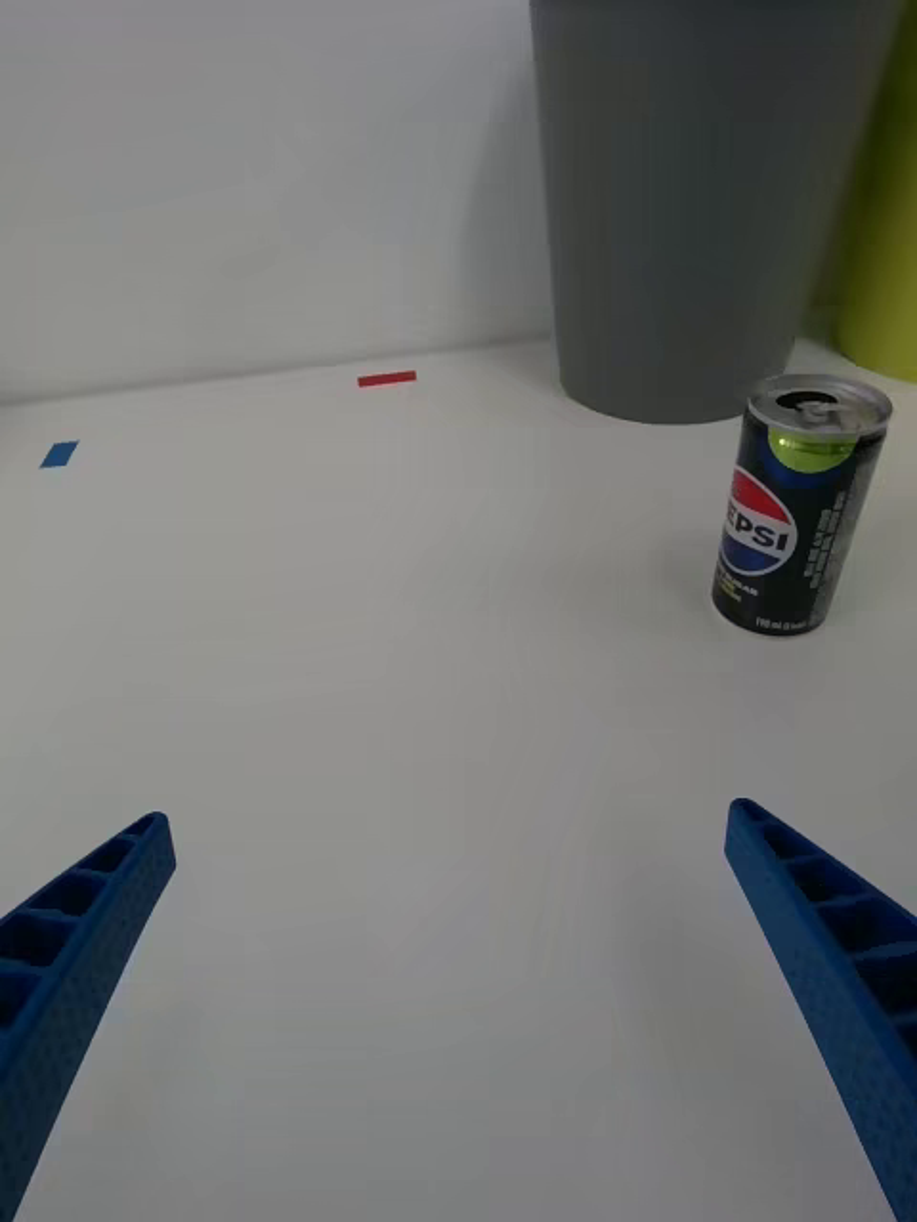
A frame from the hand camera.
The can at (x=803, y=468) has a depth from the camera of 282 mm.
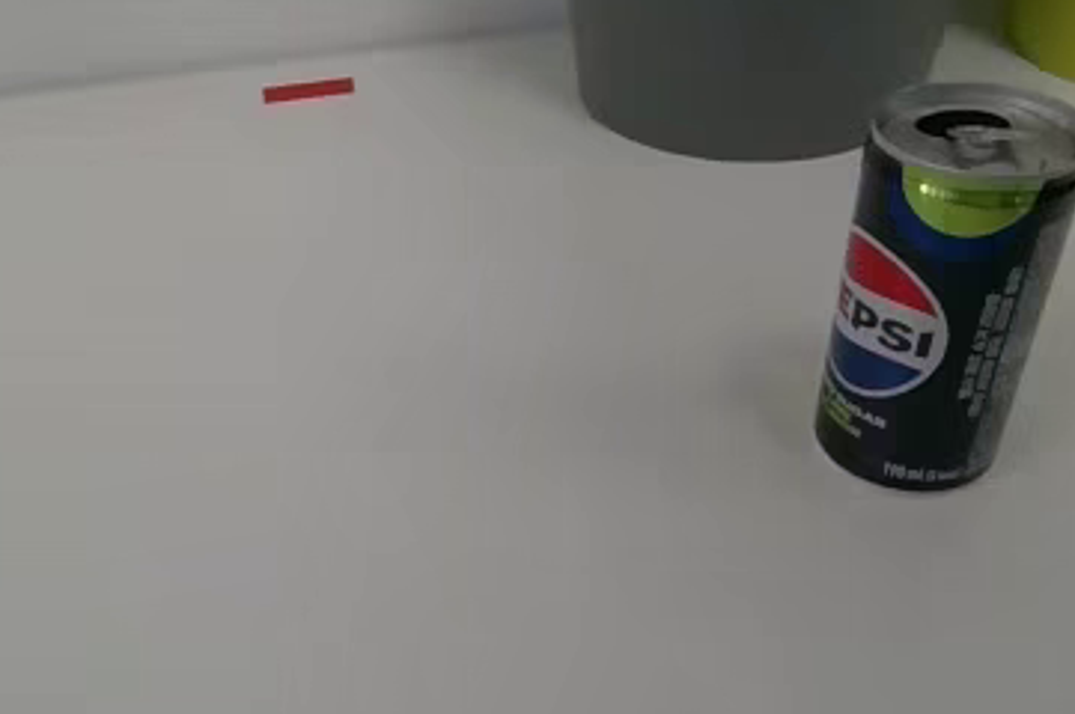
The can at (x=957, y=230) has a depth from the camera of 282 mm.
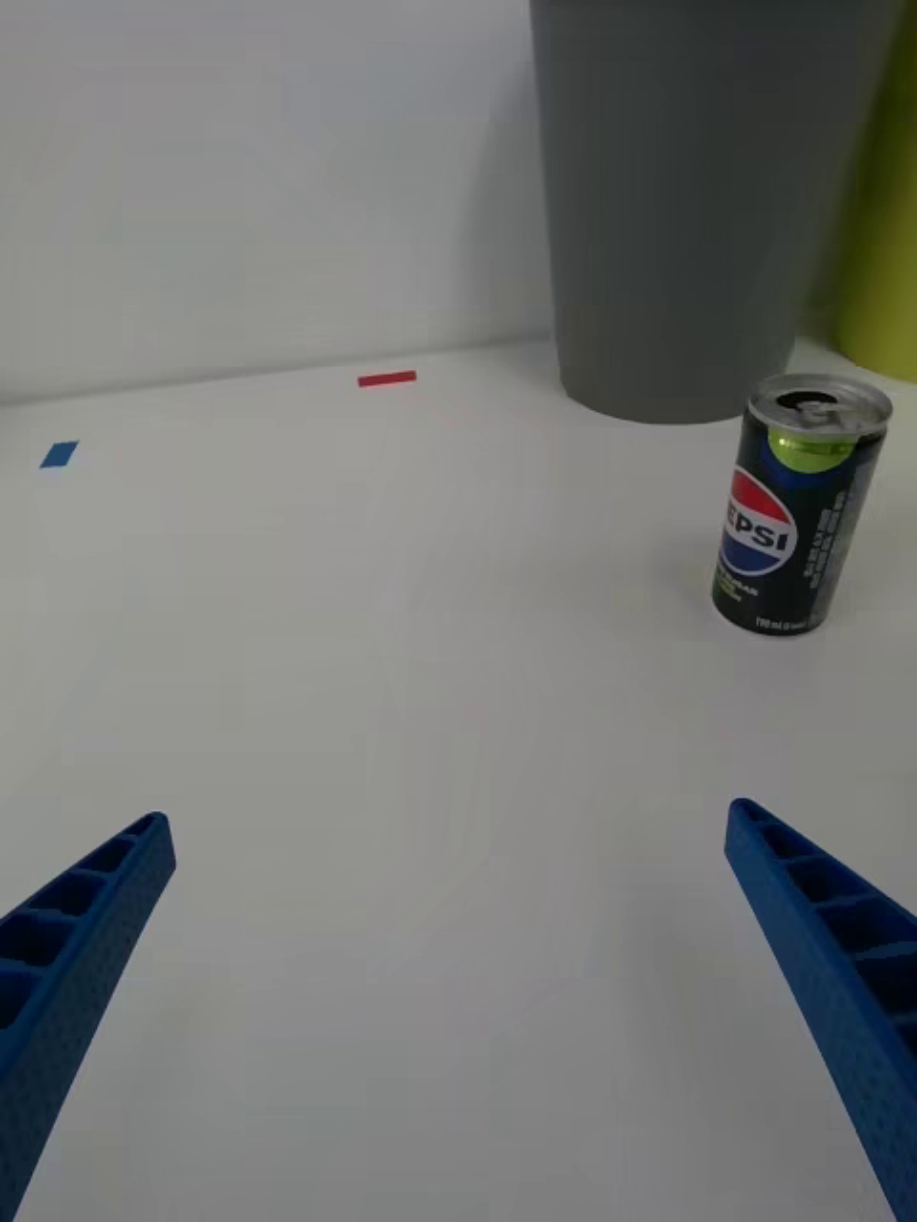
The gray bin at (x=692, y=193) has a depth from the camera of 403 mm.
